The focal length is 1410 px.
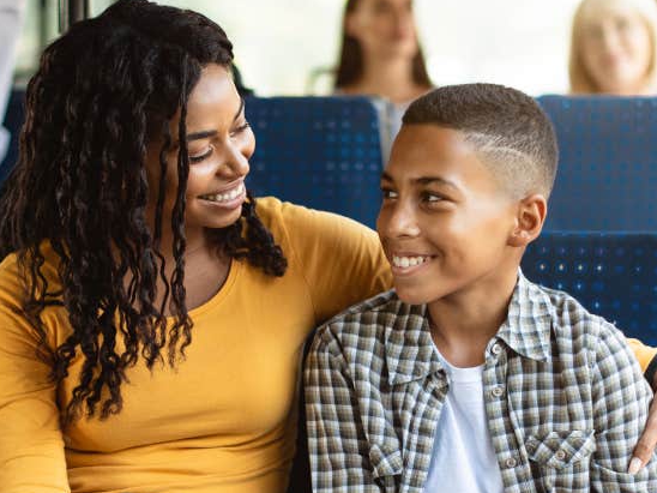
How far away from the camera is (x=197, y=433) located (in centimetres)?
165

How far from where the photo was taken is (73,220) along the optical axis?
5.37 ft

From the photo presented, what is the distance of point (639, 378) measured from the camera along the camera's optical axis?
1.61 meters

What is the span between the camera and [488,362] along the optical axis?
1.61m

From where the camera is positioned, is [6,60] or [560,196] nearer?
[560,196]

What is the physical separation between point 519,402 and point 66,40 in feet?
2.23

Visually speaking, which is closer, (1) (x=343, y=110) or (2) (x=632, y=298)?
(2) (x=632, y=298)

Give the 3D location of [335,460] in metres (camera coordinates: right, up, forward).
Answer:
(0.01, -0.24, 1.61)

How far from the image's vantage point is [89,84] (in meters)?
1.63

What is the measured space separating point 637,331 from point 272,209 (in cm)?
49

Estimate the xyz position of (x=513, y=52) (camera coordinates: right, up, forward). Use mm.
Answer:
(873, 917, 6794)

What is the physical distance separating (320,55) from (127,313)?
19.1 ft

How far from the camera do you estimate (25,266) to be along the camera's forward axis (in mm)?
1658

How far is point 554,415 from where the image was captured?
1.58 m

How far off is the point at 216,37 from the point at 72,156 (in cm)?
22

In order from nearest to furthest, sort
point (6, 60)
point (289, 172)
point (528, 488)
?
point (528, 488) < point (289, 172) < point (6, 60)

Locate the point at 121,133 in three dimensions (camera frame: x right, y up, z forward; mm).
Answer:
(-238, 130, 1618)

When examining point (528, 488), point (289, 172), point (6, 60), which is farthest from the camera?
point (6, 60)

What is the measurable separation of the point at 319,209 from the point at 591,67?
179 centimetres

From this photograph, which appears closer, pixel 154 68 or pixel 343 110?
pixel 154 68

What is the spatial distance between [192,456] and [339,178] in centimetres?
77

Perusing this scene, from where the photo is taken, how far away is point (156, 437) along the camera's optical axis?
1636 millimetres

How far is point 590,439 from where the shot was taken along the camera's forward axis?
157cm
